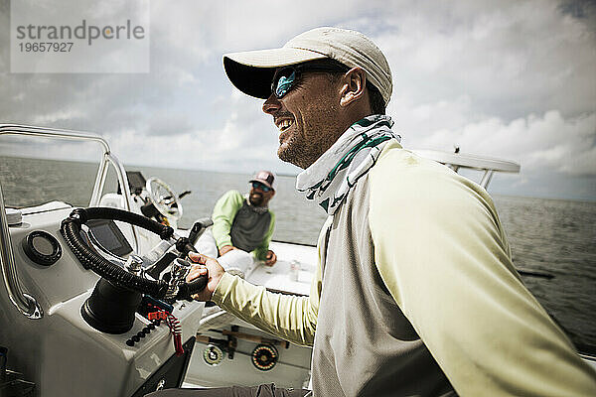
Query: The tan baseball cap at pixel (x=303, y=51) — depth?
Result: 26.1 in
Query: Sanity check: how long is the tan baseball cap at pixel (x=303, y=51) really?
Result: 10.2 in
